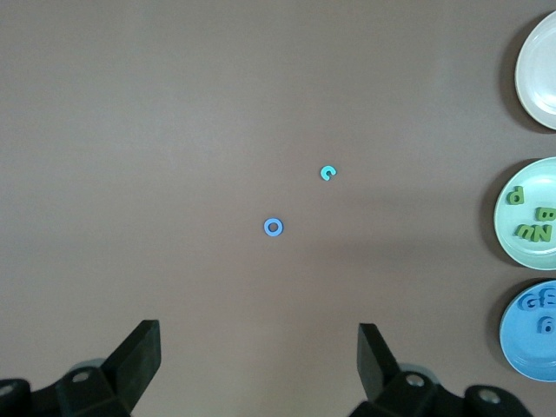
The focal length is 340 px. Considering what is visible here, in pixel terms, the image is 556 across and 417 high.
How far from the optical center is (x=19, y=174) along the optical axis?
1.973 feet

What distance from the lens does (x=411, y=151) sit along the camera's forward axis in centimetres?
58.6

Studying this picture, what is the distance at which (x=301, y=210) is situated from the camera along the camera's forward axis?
0.604 metres

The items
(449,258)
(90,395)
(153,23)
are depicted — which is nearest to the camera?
(90,395)

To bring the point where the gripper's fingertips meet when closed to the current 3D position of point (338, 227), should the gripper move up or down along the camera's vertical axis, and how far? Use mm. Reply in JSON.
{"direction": "up", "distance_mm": 35}

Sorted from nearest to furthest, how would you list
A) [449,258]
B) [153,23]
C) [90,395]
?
1. [90,395]
2. [153,23]
3. [449,258]

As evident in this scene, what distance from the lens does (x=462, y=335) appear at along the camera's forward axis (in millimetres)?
634

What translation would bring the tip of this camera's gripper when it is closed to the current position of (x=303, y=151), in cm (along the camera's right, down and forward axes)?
(5.0, -16.8, 42.4)

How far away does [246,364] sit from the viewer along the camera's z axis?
25.56 inches

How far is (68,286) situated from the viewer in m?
0.632

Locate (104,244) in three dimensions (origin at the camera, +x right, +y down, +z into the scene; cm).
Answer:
(-32.5, 6.0, 61.8)

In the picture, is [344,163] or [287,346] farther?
[287,346]

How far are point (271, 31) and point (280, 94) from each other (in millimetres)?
102

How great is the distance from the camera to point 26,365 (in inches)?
25.85

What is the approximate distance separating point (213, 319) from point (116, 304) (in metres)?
0.185

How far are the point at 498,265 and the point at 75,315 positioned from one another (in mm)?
801

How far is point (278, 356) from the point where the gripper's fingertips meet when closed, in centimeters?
52.7

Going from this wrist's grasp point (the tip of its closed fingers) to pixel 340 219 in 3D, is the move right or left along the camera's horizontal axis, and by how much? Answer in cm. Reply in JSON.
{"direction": "right", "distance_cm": 11.8}

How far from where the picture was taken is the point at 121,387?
0.378 feet

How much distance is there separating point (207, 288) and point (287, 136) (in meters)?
0.314

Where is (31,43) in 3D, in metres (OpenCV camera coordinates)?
(-0.423, -0.288, 0.568)

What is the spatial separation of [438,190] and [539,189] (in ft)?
0.579

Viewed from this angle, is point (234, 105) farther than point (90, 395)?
Yes

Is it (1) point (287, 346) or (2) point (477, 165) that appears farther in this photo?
(1) point (287, 346)

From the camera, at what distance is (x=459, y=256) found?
61.2 centimetres

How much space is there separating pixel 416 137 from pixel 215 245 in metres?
0.404

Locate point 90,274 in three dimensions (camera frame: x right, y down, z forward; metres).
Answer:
(-0.356, 0.116, 0.627)
